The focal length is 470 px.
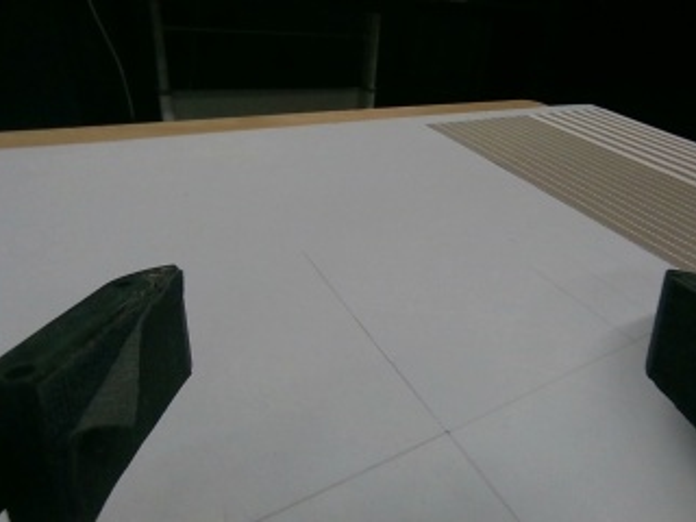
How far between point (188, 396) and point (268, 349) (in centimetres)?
3.9

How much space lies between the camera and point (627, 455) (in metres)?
0.17

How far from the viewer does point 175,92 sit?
1.53 m

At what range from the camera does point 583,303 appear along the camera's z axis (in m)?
0.25

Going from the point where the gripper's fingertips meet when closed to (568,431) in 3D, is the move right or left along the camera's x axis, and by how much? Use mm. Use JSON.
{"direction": "right", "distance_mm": 72}

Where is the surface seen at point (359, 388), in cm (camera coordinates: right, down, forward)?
(0.5, 5.2, 19.4)

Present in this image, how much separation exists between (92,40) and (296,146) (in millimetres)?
1296

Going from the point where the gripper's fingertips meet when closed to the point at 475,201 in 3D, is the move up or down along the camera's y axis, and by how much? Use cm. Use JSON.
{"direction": "up", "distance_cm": 5.3}

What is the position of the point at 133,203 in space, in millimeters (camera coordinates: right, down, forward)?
(-137, -37, 309)

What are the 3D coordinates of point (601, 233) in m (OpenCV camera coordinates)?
(0.178, -0.019, 0.321)

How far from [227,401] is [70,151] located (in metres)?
0.28

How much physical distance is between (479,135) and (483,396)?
34.3 cm

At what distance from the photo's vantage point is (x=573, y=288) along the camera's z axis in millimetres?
265

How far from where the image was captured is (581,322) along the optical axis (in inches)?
9.41

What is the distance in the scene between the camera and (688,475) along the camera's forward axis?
16.8 centimetres

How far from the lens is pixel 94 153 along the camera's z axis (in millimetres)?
367

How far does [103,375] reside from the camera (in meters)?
0.07

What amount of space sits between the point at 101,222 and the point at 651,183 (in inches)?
17.07

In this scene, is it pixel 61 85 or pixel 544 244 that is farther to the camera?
pixel 61 85

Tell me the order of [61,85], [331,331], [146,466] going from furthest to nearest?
1. [61,85]
2. [331,331]
3. [146,466]

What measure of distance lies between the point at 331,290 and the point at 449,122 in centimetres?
32.5

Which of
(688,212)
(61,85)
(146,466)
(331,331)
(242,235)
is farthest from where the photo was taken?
(61,85)

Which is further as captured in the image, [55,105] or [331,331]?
[55,105]

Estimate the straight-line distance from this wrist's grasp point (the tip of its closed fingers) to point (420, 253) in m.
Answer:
0.17

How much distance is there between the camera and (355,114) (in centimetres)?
52.8

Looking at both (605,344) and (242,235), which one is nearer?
(605,344)

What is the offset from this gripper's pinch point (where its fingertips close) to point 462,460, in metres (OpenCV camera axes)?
(0.026, 0.065, 0.056)
